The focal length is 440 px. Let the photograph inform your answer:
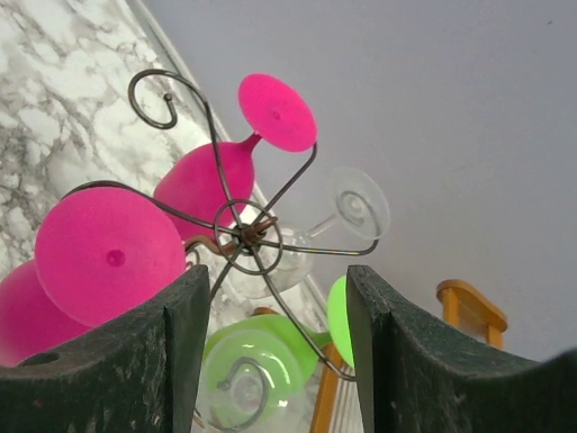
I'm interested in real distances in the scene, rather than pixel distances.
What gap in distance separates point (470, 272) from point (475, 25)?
0.323m

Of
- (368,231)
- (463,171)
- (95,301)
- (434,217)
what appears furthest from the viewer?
(434,217)

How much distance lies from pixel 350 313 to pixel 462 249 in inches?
20.62

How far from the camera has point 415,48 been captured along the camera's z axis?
22.03 inches

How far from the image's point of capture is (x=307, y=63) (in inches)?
25.99

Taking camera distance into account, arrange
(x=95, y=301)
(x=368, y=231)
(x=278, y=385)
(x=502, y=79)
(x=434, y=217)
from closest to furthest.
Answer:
(x=95, y=301)
(x=278, y=385)
(x=368, y=231)
(x=502, y=79)
(x=434, y=217)

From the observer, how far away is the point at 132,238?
9.23 inches

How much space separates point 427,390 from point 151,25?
86.2cm

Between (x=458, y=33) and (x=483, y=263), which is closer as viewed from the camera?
(x=458, y=33)

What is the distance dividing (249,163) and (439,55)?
0.307 m

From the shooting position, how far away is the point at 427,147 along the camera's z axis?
1.947 feet

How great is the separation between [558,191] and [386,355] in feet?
1.714

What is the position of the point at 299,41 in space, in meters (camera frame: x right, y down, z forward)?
(0.017, -0.260, 0.656)

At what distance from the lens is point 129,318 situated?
9.7 cm

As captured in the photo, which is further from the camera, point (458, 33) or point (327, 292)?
point (327, 292)

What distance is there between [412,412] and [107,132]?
0.661m

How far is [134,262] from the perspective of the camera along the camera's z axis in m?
0.230

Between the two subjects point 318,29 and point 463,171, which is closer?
point 463,171

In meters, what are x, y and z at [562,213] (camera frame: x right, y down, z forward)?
(0.329, -0.004, 0.519)

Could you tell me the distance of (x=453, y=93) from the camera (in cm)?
55.0

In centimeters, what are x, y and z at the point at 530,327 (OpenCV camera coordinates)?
(32.9, 15.2, 58.9)

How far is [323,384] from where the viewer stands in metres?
0.501

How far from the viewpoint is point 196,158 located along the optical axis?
1.320 feet
